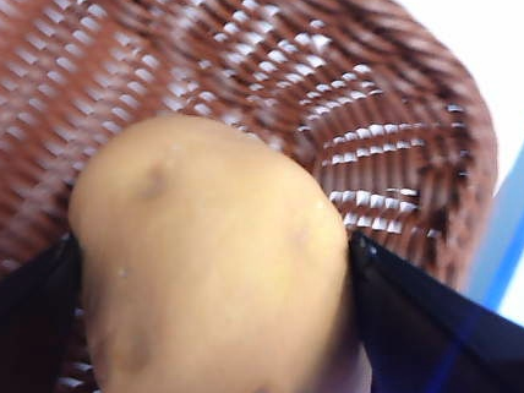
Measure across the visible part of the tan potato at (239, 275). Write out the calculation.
True size ≈ 6.2 cm
Edges: (82, 299), (348, 260)
Size in pixels = √((348 - 82)² + (299 - 260)²) = 269 px
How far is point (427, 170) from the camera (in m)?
0.185
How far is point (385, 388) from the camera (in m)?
0.115
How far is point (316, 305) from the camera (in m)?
0.116
